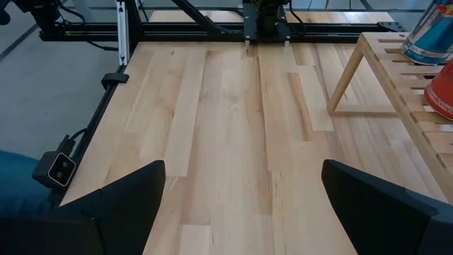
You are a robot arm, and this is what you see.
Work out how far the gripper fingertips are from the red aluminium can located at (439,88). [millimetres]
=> ~253 mm
